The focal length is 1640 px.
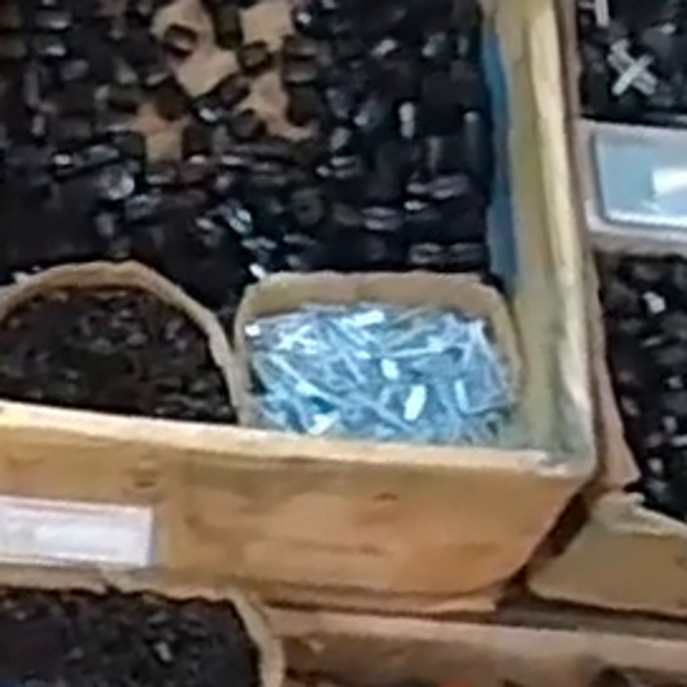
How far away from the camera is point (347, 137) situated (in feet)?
3.48

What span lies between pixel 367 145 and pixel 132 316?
225mm

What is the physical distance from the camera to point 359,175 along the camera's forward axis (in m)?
1.05

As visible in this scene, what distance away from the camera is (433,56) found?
1.08 metres

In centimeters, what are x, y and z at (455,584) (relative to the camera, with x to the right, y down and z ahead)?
(5.8, 12.7, 87.8)

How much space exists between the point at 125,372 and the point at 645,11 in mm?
468

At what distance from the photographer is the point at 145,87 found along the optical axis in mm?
1080

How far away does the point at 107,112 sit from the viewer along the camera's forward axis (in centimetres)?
106.0

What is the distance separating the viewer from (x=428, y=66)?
1.07 meters

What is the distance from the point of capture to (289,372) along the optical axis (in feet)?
3.02

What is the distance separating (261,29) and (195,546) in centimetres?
41.8

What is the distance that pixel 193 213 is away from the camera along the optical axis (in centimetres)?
98.1

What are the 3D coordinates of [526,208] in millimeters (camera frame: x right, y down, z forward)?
(101, -75, 920)

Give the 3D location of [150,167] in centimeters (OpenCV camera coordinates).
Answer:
(-12.3, -11.2, 103.5)

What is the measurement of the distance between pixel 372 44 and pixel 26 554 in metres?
0.46

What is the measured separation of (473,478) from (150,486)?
15.6cm

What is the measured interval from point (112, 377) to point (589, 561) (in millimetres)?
285

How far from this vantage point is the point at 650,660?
993 millimetres
